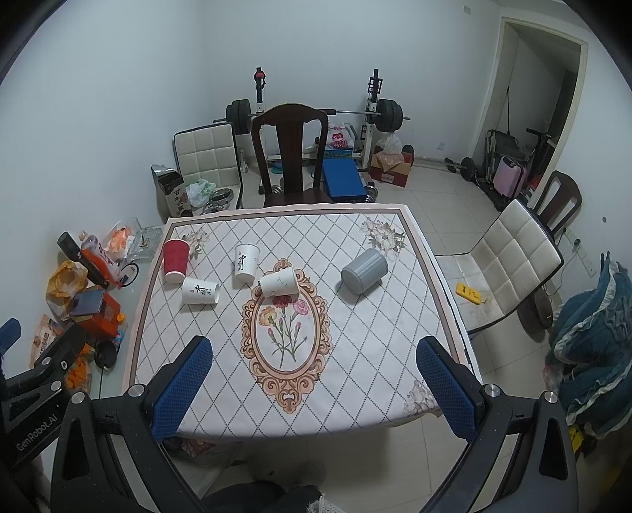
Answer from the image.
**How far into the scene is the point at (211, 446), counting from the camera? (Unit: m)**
0.609 metres

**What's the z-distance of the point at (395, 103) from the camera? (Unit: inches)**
67.2 inches

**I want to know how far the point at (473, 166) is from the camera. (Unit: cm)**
233.9 centimetres

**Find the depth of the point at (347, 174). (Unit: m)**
1.889 metres

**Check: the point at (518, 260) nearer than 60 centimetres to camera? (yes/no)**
No

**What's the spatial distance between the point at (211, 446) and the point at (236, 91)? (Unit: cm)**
251.1 centimetres

